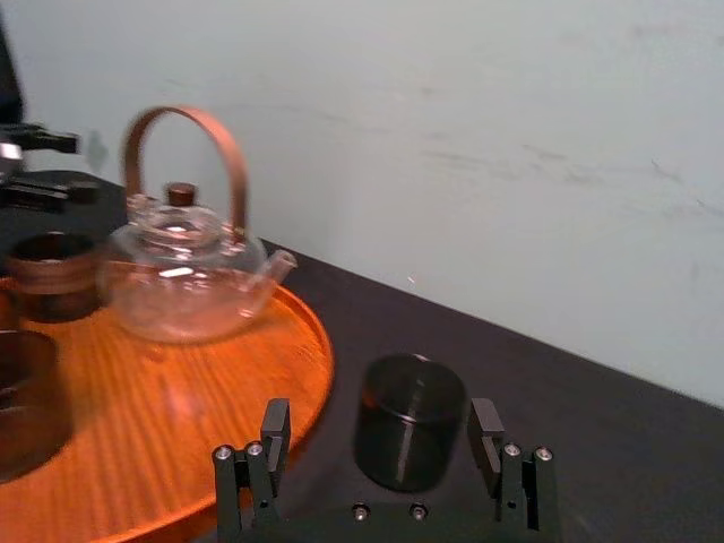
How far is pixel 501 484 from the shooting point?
145 millimetres

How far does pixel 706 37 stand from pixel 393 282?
369 millimetres

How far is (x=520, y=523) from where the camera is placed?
0.447ft

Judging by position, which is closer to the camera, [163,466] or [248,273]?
[163,466]

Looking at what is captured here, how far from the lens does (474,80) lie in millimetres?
443

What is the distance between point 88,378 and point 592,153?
0.47 metres

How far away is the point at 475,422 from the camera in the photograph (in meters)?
0.17

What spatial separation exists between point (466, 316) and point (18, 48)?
3.132ft

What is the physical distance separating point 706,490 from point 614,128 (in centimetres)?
29.6

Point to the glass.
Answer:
(410, 422)

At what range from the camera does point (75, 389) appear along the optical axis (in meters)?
0.32

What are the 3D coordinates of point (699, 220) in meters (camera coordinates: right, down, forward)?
(0.292, -0.051, 0.384)

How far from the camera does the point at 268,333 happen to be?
41.7 centimetres

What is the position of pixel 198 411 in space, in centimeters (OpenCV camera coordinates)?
(-11.8, 9.4, 31.5)

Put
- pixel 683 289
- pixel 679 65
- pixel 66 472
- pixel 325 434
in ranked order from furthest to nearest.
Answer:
pixel 683 289 > pixel 679 65 > pixel 325 434 > pixel 66 472

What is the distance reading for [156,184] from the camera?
742mm

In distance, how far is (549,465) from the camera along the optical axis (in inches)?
5.75
